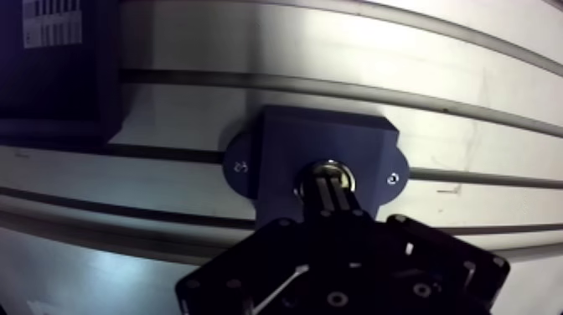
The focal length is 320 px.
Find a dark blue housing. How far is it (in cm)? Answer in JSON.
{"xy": [327, 138], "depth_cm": 16.9}
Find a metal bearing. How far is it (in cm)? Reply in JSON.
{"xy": [333, 165], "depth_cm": 17.3}
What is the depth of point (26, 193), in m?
0.22
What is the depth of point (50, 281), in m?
0.24
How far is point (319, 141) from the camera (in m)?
0.17
